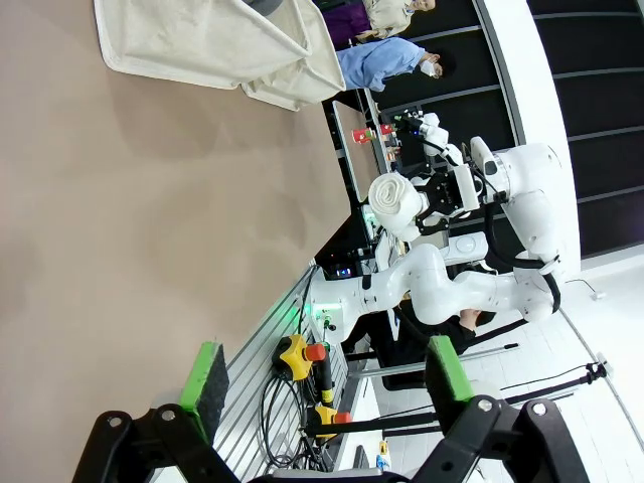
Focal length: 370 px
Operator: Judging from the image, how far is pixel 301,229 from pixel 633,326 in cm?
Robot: 372.7 centimetres
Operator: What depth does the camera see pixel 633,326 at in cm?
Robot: 257.9 centimetres
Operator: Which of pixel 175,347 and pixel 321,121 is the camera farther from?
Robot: pixel 321,121
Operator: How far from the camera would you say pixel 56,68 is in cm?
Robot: 21.5 centimetres
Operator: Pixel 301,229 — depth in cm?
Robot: 69.0 centimetres
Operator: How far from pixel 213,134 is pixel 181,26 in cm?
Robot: 19.0 centimetres
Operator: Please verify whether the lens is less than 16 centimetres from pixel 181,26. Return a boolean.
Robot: false
